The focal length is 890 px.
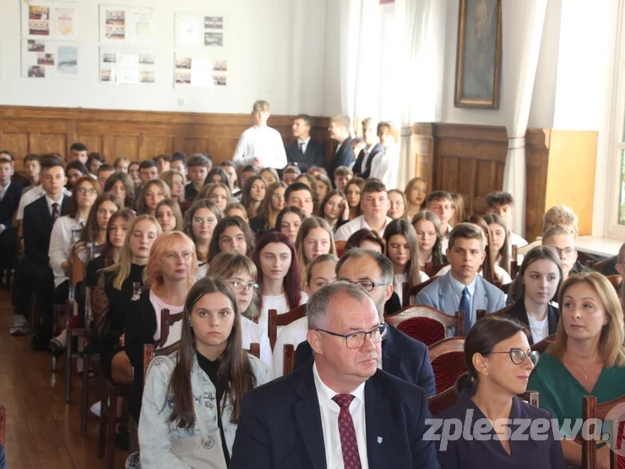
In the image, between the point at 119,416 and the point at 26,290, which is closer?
the point at 119,416

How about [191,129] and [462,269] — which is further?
[191,129]

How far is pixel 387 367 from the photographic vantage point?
3313 millimetres

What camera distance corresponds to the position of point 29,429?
5489 millimetres

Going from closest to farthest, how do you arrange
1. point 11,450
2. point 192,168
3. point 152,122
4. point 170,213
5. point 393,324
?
point 393,324
point 11,450
point 170,213
point 192,168
point 152,122

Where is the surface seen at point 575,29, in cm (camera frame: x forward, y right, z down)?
(825, 243, -189)

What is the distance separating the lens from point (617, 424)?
3.06 m

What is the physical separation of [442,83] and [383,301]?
7226 millimetres

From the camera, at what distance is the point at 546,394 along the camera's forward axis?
3.59m

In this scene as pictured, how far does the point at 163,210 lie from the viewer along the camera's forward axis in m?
6.61

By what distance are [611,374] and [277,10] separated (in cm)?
1147

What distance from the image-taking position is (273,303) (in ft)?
16.2

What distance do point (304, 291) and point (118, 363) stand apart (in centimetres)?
111

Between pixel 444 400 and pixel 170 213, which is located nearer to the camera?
pixel 444 400

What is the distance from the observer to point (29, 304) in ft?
26.1

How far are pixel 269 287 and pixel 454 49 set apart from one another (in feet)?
20.0

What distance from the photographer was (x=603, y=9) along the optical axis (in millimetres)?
8230

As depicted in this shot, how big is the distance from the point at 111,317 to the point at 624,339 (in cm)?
282

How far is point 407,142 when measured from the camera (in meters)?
10.9

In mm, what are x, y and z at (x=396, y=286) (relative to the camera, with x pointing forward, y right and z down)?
(5623, 528, 324)

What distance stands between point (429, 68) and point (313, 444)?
856 centimetres

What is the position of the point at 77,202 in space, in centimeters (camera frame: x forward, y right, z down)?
(738, -194, -26)

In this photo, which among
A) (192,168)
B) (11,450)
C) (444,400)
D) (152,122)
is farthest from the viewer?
(152,122)
